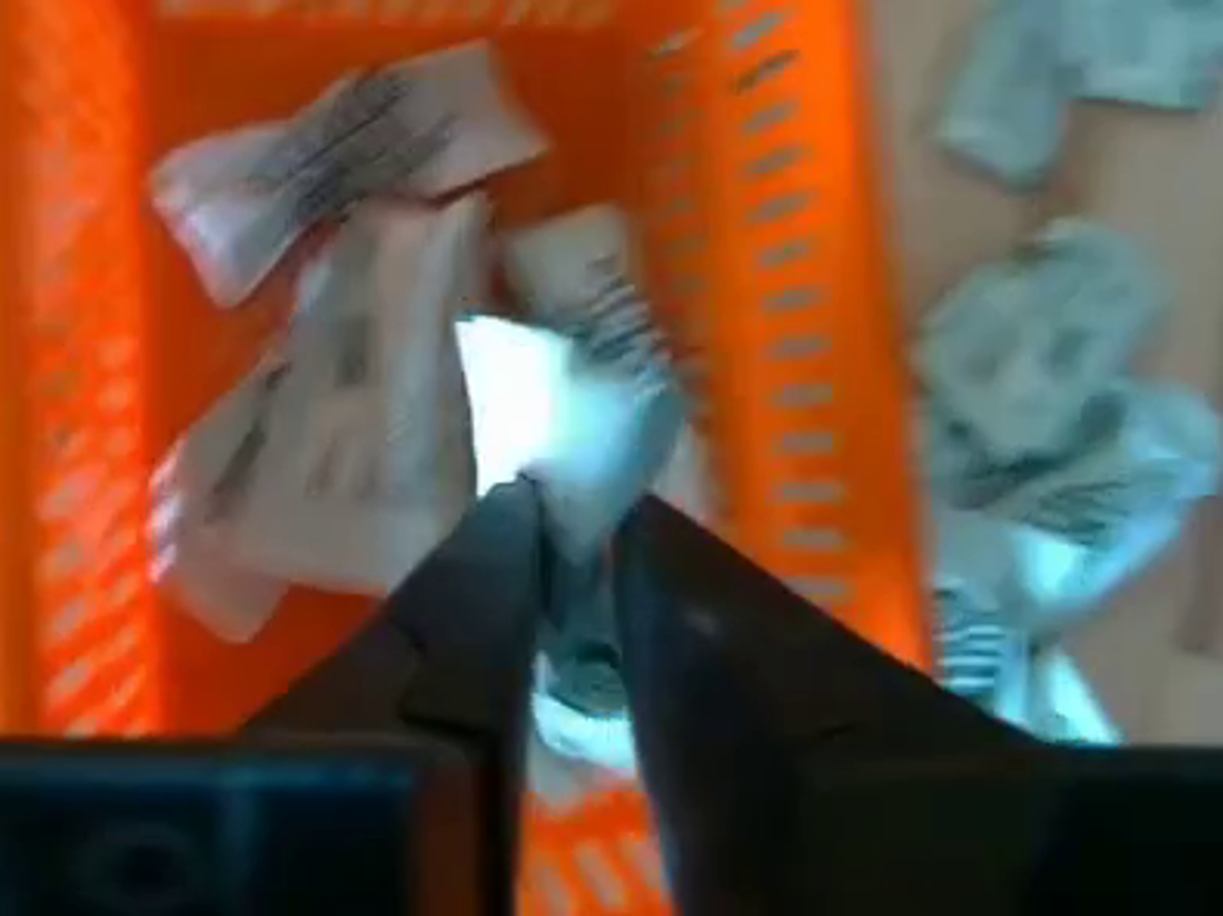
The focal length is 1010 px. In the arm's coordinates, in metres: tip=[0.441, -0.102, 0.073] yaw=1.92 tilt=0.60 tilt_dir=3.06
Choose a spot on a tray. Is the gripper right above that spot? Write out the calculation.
Tray: at (7, 267)
Going straight down, the gripper lands at: (448, 550)
Error right in the picture ≈ -0.062 m
Error up in the picture ≈ 0.030 m
Picture right, in the arm's axes = (cos(yaw), sin(yaw)) = (cos(1.92), sin(1.92)) = (-0.342, 0.940)
Picture up, in the arm's axes = (-sin(yaw), cos(yaw)) = (-0.940, -0.342)
Move = error right × picture right + error up × picture up = -0.062 × (-0.342, 0.940) + 0.030 × (-0.940, -0.342) = (-0.007, -0.069) m
Target = tip + move = (0.441, -0.102) + (-0.007, -0.069) = (0.434, -0.171) m
Distance to move = √((-0.007)² + (-0.069)²) = 0.069 m
Lined up (within 0.02 m)? 0.069 ≥ 0.02, so no
